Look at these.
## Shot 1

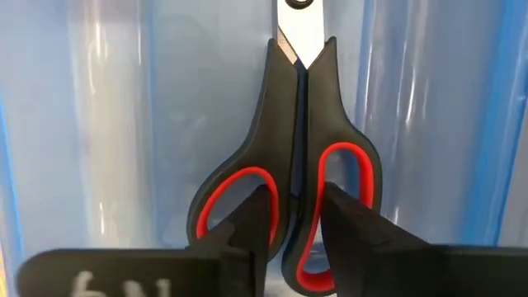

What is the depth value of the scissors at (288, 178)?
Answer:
10.0 cm
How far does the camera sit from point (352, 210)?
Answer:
7.8 cm
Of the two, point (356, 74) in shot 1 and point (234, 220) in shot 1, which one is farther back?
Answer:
point (356, 74) in shot 1
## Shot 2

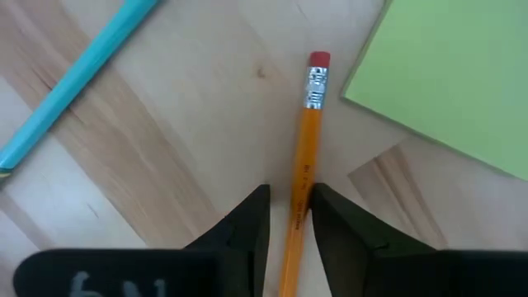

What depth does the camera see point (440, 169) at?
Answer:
10.1 cm
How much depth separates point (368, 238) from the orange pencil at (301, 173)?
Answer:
3.8 cm
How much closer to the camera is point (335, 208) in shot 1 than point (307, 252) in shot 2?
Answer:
2.8 cm
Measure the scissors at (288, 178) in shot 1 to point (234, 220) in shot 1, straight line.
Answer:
3.4 cm
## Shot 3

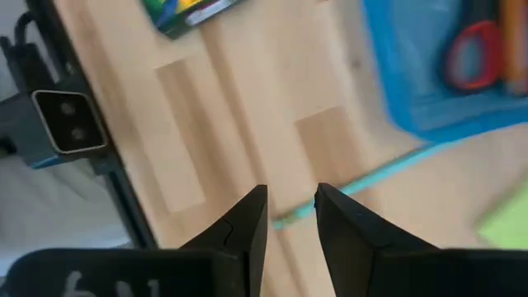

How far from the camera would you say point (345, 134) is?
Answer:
20.1 cm
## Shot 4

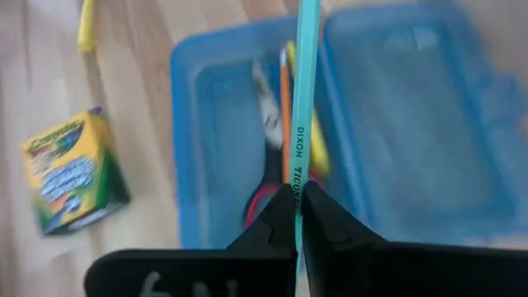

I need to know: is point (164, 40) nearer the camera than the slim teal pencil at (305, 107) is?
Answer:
no
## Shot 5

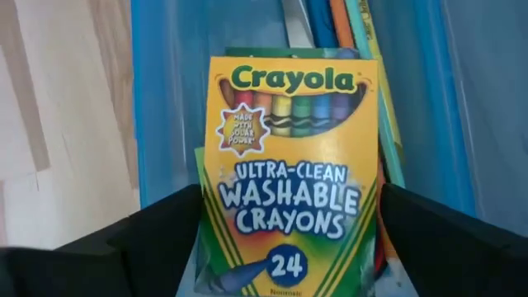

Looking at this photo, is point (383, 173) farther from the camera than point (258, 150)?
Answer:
yes
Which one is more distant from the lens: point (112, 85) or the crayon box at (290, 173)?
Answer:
point (112, 85)
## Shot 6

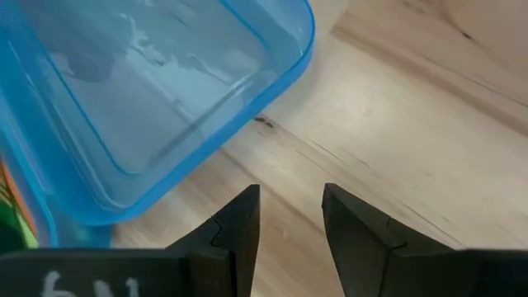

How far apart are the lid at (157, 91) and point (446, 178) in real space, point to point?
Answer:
15.2 cm
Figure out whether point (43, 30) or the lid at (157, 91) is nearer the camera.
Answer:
the lid at (157, 91)
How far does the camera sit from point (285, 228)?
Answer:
12.4 cm
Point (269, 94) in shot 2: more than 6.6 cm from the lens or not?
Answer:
yes
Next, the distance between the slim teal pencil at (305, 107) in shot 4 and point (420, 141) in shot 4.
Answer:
19.2 cm
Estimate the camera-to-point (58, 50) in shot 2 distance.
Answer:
9.7 cm
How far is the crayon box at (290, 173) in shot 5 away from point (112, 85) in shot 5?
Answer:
12.4 cm
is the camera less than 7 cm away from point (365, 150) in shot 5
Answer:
no
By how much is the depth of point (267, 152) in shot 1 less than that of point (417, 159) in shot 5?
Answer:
5.0 cm
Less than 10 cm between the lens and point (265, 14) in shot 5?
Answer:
no
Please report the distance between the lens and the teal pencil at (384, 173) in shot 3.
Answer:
20.4 cm
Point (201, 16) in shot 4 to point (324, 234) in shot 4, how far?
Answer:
30.6 cm
